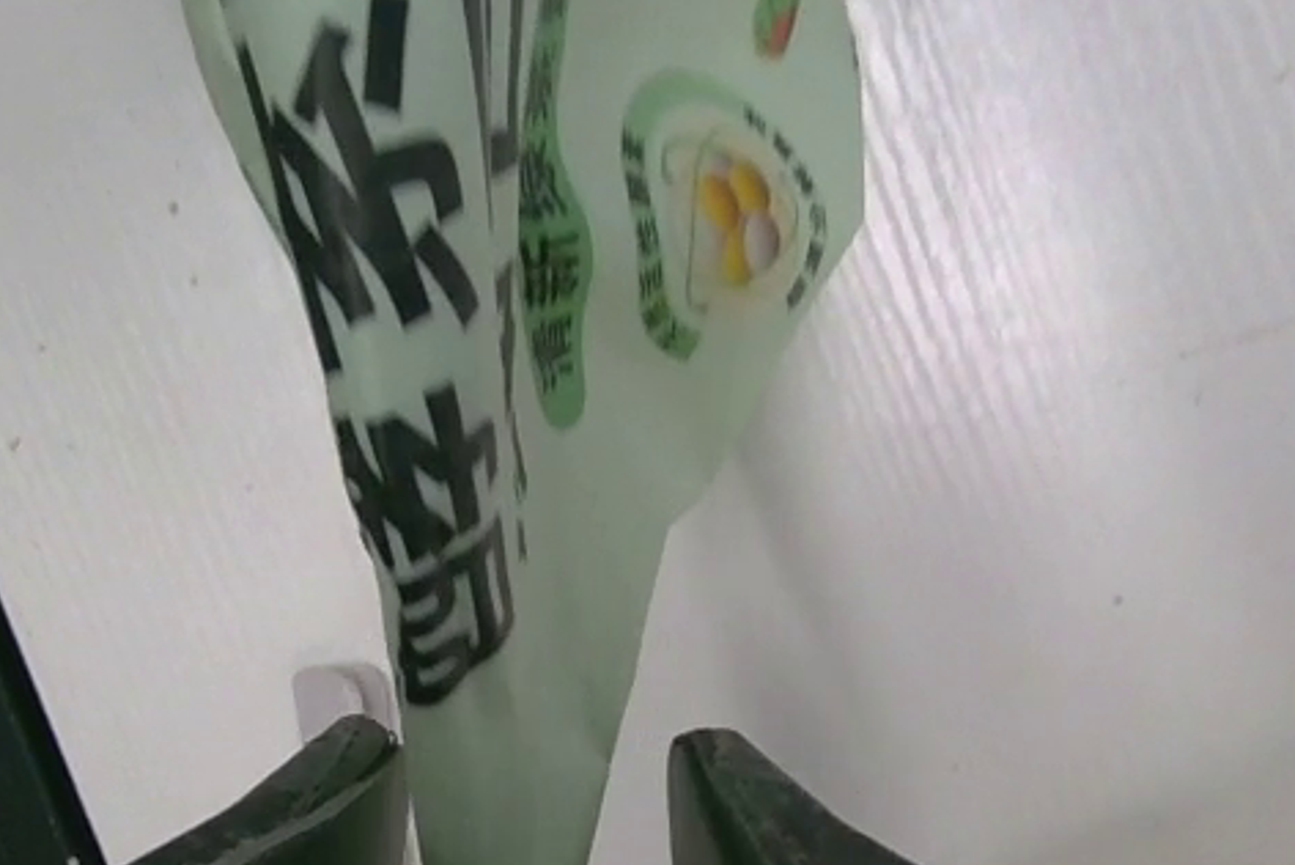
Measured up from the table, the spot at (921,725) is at 0 centimeters.
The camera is 26 centimeters above the table.
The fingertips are 12 centimeters off the table.
